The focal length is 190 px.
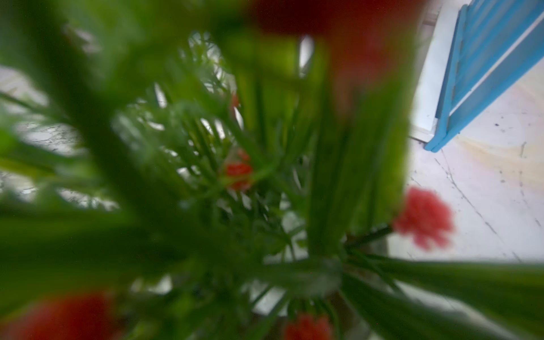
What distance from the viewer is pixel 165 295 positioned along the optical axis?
3.04 inches

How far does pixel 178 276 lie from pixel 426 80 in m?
0.231

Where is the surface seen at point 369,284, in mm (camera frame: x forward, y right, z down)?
(79, 42, 46)

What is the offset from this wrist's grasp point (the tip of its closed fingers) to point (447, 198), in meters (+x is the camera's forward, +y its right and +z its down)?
(0.046, 0.132, -0.029)

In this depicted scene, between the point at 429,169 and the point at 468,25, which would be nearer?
the point at 429,169

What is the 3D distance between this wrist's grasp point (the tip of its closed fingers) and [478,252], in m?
0.138

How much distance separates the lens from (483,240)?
12.7 centimetres

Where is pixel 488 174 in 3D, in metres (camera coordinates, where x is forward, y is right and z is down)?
(0.148, 0.171, 0.006)

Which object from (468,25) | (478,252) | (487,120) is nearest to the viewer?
(478,252)

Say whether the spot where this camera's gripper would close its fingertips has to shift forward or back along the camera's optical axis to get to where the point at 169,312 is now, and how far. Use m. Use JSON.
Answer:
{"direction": "back", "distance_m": 0.022}

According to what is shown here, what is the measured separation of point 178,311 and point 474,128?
0.251m

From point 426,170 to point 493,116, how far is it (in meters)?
0.093

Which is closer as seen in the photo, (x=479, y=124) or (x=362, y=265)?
(x=362, y=265)

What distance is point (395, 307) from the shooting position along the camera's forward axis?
0.068 metres

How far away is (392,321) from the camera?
0.227 feet

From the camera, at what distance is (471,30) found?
0.186 m

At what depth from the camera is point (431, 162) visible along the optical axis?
15.5cm

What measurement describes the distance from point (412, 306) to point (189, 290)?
0.268ft

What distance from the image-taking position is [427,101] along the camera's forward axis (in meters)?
0.161

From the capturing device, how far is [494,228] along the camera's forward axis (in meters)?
0.130

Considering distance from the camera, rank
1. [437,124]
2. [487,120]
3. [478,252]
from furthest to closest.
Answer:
[487,120], [437,124], [478,252]

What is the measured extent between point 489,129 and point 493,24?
78mm

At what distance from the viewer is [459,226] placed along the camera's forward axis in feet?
0.432

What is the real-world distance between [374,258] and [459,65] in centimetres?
19.9

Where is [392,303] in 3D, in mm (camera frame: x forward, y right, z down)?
(70, 45, 47)

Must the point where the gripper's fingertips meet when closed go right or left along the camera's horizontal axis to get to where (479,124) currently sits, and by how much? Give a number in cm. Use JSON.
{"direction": "right", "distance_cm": 18.7}

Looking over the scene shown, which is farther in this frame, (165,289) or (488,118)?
(488,118)
